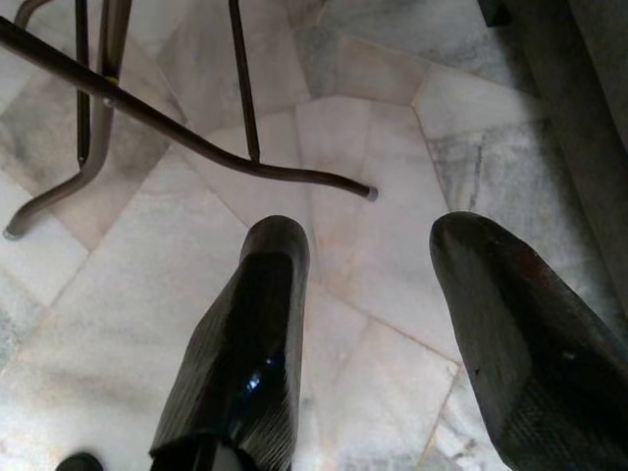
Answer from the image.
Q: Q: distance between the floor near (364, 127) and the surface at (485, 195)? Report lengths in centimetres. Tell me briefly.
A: It comes to 26.1 cm.
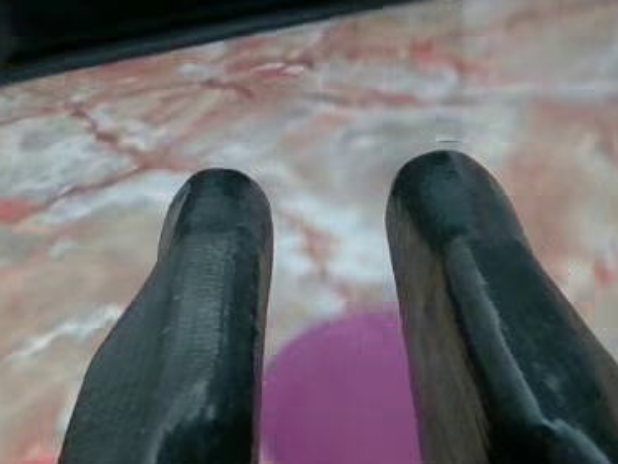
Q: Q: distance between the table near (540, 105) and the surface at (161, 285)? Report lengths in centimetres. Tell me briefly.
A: It comes to 51.2 cm.
